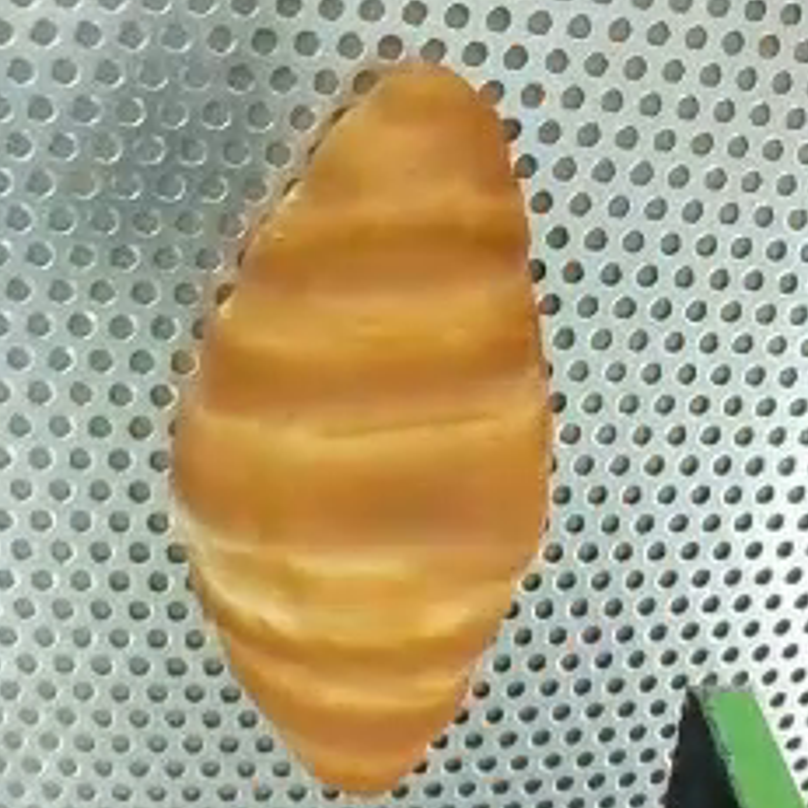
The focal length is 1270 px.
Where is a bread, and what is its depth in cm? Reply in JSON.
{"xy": [365, 407], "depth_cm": 21.0}
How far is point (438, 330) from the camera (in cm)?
21.1
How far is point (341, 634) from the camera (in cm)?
22.1
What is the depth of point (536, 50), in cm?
23.6
